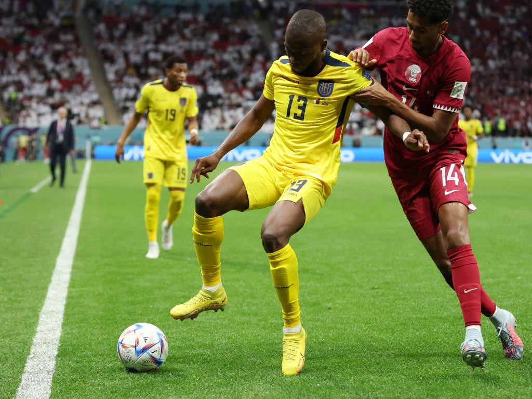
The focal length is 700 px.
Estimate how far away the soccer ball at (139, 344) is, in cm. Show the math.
Opposite edges: (116, 347), (168, 347)
Physical size ≈ 31.2 cm
Size in the image = 168 − 116 = 52 px
Distance = focal length × physical size ÷ size in the image = 700 × 31.2 ÷ 52 = 420.0 cm
